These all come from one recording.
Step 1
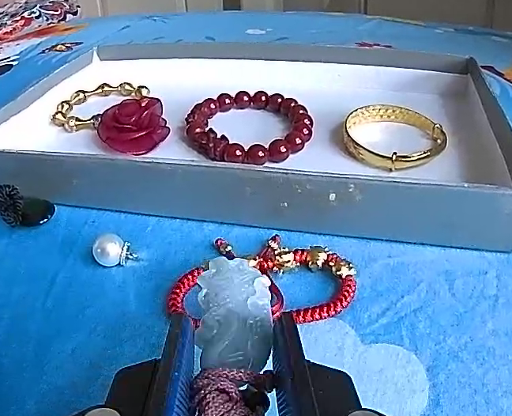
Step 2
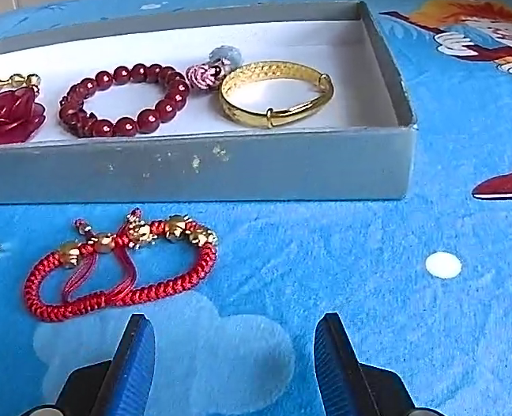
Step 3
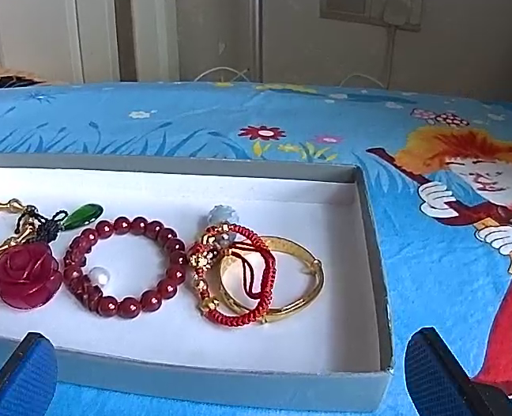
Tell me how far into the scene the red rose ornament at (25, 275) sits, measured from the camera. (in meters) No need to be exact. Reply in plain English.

The depth at the red rose ornament at (25, 275) is 0.25 meters.

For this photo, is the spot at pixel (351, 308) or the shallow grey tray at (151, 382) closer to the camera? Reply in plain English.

Looking at the spot at pixel (351, 308) and the shallow grey tray at (151, 382), what sits nearer the lens is the shallow grey tray at (151, 382).

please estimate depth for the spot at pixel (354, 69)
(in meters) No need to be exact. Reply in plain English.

The spot at pixel (354, 69) appears at a camera distance of 0.84 meters.

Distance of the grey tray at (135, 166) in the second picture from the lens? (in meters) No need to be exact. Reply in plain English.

The depth at the grey tray at (135, 166) in the second picture is 0.19 meters.

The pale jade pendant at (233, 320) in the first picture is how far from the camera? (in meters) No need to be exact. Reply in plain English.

In camera coordinates, the pale jade pendant at (233, 320) in the first picture has a depth of 0.12 meters.

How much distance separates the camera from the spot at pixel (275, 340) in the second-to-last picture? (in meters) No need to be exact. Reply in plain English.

Along the camera's viewing axis, the spot at pixel (275, 340) in the second-to-last picture is 0.14 meters out.

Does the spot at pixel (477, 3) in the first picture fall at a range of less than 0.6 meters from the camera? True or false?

false

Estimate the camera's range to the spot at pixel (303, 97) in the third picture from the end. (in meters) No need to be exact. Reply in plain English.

The photo places the spot at pixel (303, 97) in the third picture from the end at a depth of 0.32 meters.

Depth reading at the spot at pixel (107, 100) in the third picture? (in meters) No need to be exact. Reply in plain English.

In camera coordinates, the spot at pixel (107, 100) in the third picture has a depth of 0.51 meters.

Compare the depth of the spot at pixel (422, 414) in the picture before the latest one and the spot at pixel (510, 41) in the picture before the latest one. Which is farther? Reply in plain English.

Of the spot at pixel (422, 414) in the picture before the latest one and the spot at pixel (510, 41) in the picture before the latest one, the more distant from the viewpoint is the spot at pixel (510, 41) in the picture before the latest one.

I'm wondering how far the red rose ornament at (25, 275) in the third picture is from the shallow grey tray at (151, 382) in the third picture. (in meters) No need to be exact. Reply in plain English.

Measured in 3D, the distance from the shallow grey tray at (151, 382) in the third picture to the red rose ornament at (25, 275) in the third picture is 0.10 meters.

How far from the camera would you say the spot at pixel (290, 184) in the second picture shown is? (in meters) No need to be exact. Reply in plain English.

The spot at pixel (290, 184) in the second picture shown sits 0.19 meters from the camera.

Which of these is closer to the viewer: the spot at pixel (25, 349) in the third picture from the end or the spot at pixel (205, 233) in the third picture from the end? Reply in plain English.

Of the spot at pixel (205, 233) in the third picture from the end and the spot at pixel (25, 349) in the third picture from the end, the one nearer the lens is the spot at pixel (25, 349) in the third picture from the end.

